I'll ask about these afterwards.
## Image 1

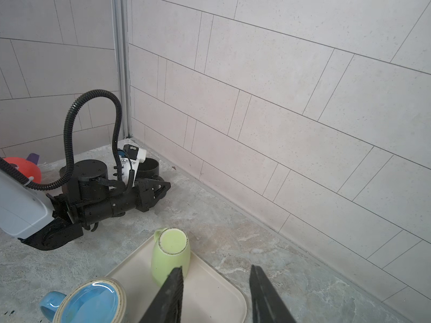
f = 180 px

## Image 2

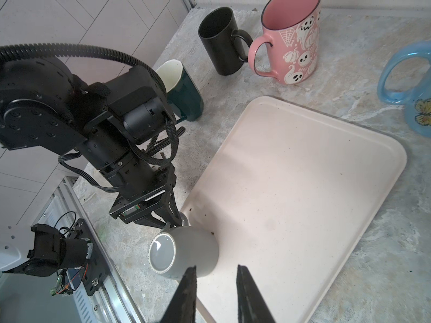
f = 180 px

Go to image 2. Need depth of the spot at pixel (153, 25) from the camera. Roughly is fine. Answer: 66 cm
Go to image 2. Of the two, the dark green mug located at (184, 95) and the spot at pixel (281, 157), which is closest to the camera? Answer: the spot at pixel (281, 157)
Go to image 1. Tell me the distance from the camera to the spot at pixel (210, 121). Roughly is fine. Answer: 59 cm
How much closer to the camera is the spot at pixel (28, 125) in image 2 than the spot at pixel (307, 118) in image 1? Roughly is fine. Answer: 26 cm
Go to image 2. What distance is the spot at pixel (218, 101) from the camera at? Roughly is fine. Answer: 46 cm
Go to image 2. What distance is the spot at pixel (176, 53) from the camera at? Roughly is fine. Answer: 62 cm
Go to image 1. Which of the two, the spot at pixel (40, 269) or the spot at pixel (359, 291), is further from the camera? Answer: the spot at pixel (359, 291)
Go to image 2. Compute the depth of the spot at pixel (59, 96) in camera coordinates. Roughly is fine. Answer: 18 cm
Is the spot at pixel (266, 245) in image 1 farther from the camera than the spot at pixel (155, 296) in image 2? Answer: yes
